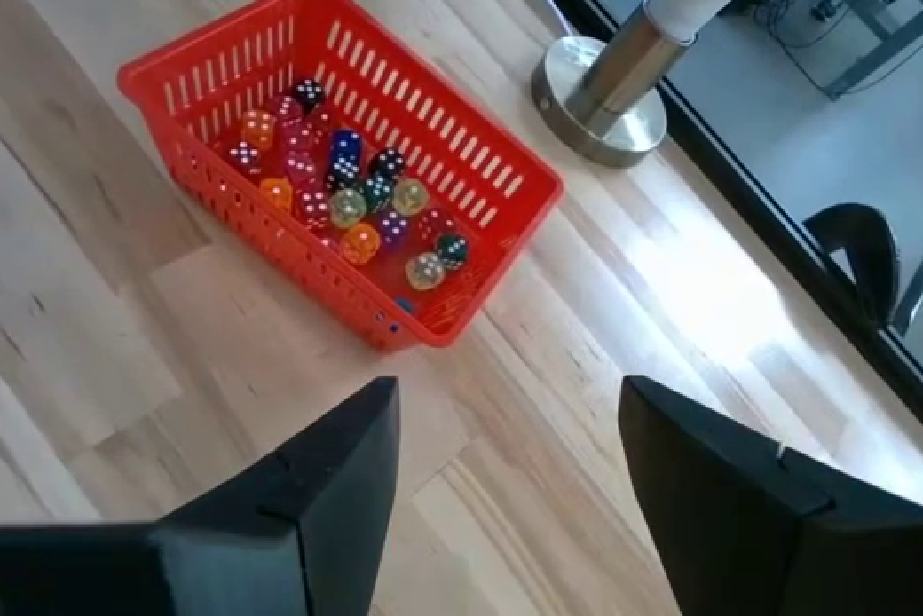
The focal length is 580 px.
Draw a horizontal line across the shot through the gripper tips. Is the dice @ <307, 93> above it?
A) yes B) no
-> A
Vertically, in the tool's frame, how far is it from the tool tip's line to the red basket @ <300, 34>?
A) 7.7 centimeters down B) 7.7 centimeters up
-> B
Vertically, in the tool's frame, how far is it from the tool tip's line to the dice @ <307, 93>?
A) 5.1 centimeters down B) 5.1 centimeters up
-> B
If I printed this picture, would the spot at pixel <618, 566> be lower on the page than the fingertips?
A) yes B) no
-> A
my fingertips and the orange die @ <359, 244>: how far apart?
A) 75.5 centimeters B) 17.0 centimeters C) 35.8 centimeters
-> B
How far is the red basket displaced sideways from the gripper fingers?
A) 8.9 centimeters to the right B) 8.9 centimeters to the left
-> B
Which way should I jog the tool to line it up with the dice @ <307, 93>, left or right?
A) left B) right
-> A
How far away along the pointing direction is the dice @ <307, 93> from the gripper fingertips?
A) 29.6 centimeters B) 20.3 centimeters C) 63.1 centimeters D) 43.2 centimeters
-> B
